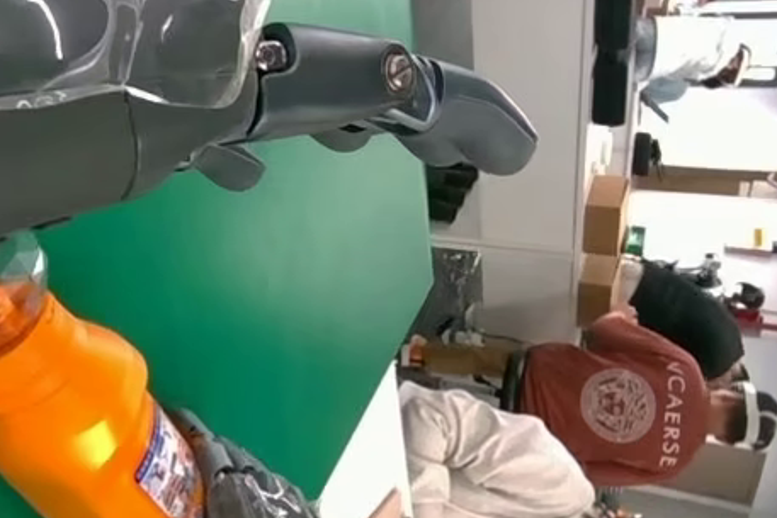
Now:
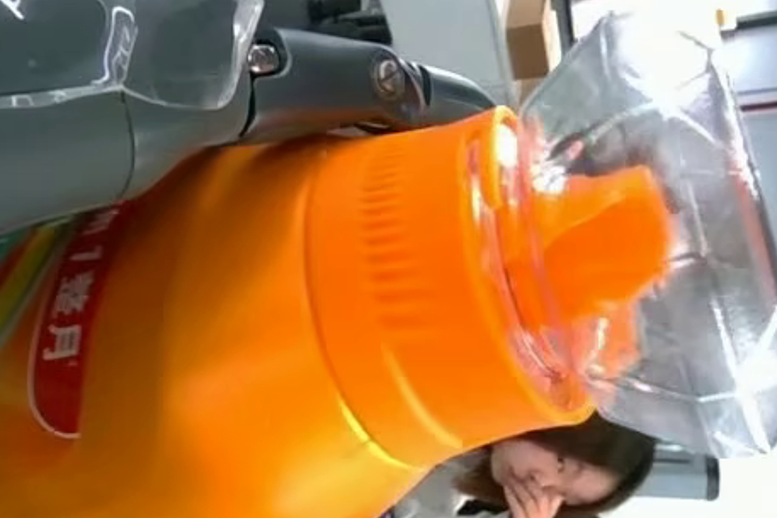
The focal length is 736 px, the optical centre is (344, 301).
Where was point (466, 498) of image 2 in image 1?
out of view
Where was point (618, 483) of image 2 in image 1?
out of view
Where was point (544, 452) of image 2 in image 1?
out of view
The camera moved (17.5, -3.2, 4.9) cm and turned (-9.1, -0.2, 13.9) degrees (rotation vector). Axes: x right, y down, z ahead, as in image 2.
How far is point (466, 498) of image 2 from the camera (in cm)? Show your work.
In image 1: out of view, so can't triangulate
Depth ~ 122.4 cm
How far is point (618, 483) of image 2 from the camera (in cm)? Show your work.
In image 1: out of view, so can't triangulate
Depth ~ 109.2 cm
